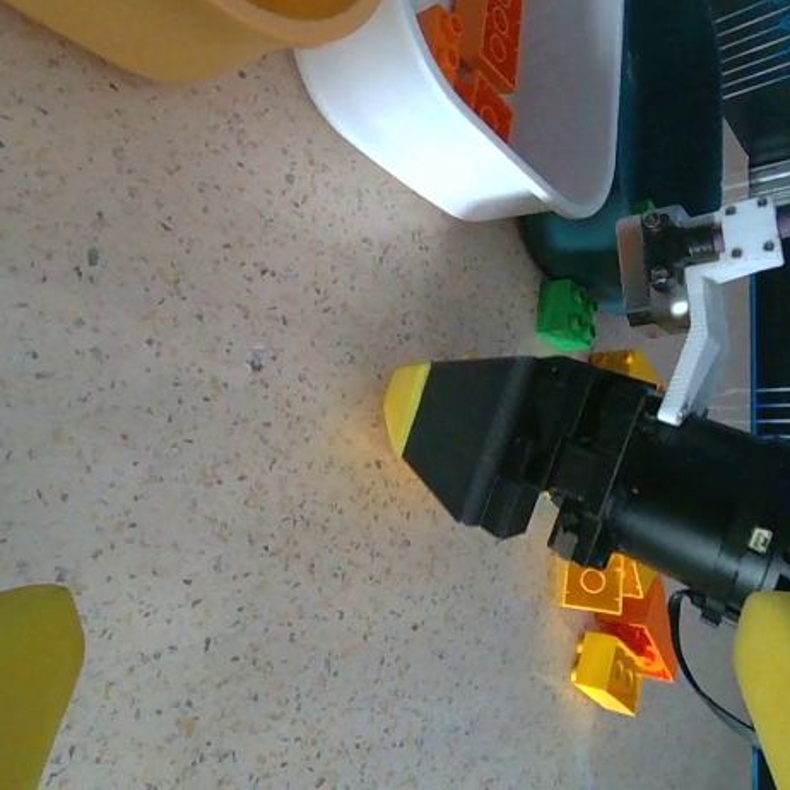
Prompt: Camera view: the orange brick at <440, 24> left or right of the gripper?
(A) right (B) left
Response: A

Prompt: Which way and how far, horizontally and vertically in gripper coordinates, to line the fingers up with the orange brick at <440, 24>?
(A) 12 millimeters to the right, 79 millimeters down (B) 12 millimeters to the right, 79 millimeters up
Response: B

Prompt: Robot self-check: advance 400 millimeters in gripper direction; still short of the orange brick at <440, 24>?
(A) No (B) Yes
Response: A

